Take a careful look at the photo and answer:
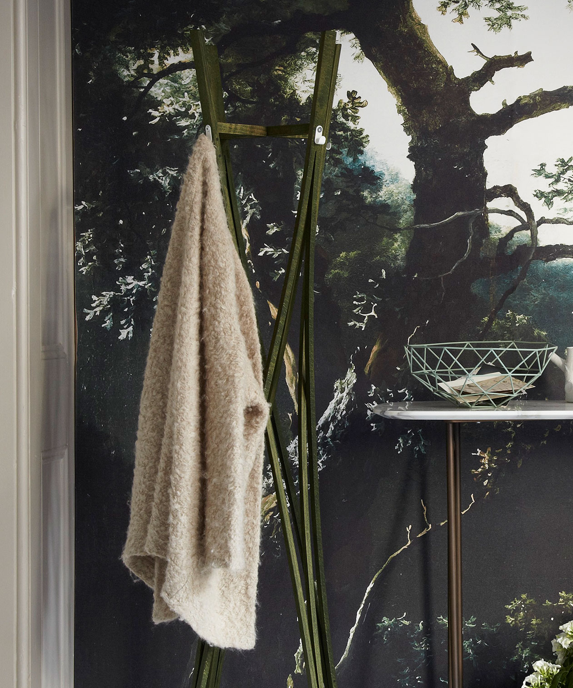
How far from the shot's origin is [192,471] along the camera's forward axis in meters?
1.83

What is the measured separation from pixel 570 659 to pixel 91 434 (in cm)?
127

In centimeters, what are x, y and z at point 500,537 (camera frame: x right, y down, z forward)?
(53, 48, 232)

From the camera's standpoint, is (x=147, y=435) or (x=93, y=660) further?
(x=93, y=660)

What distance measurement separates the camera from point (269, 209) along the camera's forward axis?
237 centimetres

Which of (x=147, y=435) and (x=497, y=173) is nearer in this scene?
(x=147, y=435)

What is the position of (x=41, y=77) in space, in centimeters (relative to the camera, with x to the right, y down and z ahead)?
(-58, -63, 223)

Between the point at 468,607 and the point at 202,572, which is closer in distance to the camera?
the point at 202,572

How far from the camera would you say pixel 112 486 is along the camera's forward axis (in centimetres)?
240

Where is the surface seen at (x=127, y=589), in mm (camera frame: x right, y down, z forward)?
(-400, 617, 2387)

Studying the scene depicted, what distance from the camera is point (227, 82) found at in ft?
7.78

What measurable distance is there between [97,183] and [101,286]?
260mm

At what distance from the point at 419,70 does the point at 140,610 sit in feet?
5.00

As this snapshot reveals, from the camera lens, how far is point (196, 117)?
238 cm

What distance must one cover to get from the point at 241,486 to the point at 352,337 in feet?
2.18

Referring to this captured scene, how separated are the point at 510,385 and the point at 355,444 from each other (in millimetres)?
470

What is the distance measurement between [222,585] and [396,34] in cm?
139

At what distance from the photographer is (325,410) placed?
236 cm

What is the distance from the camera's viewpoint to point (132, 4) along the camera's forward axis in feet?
7.82

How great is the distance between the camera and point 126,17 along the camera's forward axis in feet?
7.83

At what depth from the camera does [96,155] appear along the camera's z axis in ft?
7.86
